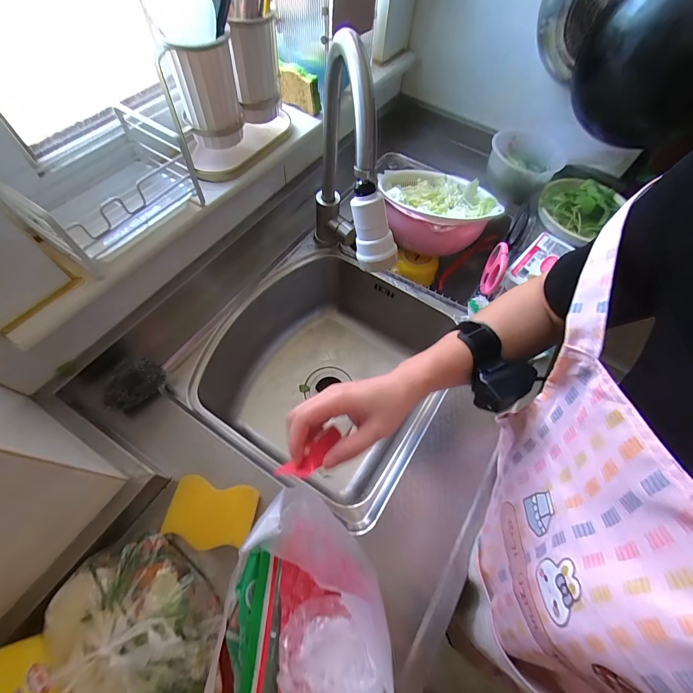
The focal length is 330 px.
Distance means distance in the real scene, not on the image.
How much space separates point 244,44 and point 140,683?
750 millimetres

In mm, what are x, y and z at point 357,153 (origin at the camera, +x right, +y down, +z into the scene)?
(12, -205, 356)

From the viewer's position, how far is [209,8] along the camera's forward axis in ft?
1.164

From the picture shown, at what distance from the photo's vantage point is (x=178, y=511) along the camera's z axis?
40.3 centimetres

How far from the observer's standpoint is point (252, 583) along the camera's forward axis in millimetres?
294

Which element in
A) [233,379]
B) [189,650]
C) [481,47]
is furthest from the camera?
[481,47]

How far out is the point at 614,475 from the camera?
0.226m

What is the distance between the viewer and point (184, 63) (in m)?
0.399

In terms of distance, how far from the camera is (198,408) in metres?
0.508

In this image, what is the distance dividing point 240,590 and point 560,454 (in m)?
0.302

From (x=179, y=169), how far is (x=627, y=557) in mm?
619

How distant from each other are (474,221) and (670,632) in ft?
1.953

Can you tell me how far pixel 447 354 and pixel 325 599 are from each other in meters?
0.258

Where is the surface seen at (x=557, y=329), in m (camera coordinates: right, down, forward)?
(0.216, -0.018, 0.342)

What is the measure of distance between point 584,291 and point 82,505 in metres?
0.549

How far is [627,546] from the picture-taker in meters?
0.217

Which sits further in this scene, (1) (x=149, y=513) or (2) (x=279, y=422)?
(2) (x=279, y=422)

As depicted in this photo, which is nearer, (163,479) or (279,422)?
(163,479)

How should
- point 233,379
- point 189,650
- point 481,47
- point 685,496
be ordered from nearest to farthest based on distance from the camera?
1. point 685,496
2. point 189,650
3. point 233,379
4. point 481,47

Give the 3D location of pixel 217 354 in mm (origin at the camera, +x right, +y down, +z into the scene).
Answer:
(-239, 15, 618)

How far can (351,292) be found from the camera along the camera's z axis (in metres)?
0.731

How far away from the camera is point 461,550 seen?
0.437 m

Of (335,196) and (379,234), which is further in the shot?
(335,196)
